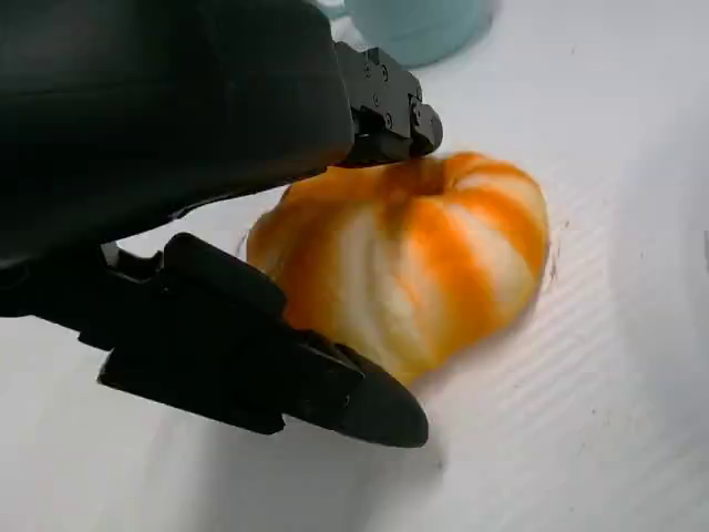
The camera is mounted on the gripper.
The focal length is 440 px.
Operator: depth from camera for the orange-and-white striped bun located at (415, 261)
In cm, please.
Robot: 13.0 cm
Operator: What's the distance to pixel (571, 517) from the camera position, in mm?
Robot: 115 mm
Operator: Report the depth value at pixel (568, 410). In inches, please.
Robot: 5.0 in
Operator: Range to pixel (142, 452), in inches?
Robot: 7.1 in
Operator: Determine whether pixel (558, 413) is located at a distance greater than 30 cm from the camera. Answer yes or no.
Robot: No
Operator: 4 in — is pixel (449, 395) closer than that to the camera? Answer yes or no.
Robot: No
